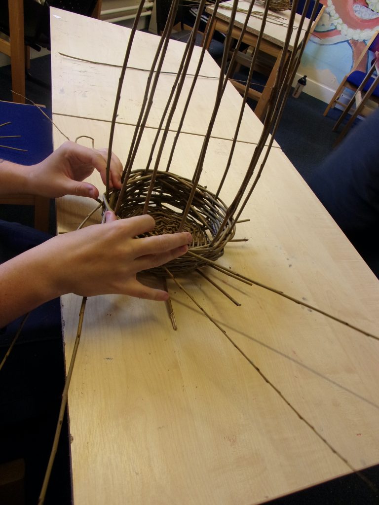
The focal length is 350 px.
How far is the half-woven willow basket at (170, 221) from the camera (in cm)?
70.5
